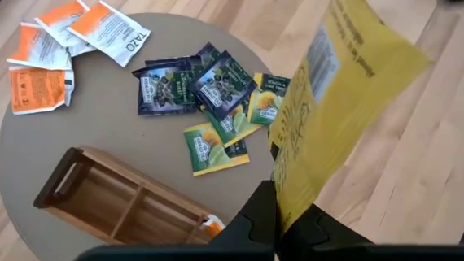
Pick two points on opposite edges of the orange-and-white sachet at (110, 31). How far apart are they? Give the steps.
Actual size ≈ 8.3 cm
Edge pixels: (83, 13), (138, 50)
Apparent size = √((138 - 83)² + (50 - 13)²) = 66 px
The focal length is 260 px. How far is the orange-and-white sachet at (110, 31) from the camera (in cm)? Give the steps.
Depth = focal length × actual size / apparent size = 260 × 8.3 / 66 = 32.7 cm
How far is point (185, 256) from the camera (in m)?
0.03
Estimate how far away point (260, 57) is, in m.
0.38
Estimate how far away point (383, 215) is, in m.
0.37
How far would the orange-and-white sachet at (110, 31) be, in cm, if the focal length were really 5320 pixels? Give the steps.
Depth = focal length × actual size / apparent size = 5320 × 8.3 / 66 = 669.0 cm
